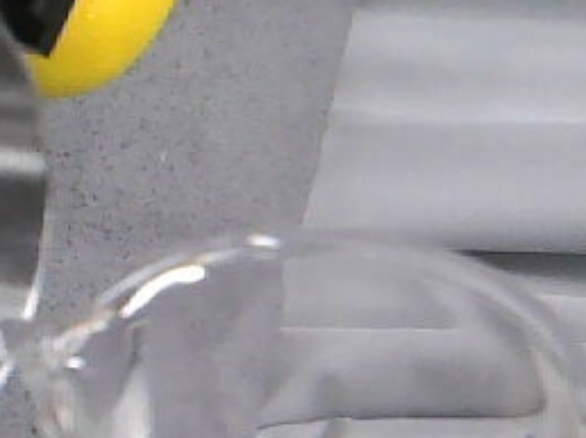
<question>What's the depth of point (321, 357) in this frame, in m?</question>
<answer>0.13</answer>
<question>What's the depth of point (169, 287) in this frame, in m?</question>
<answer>0.11</answer>
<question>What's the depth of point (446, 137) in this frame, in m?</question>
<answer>0.72</answer>
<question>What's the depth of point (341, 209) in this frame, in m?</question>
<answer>0.72</answer>
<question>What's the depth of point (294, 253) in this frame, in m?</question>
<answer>0.12</answer>
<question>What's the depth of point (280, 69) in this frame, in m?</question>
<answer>0.66</answer>
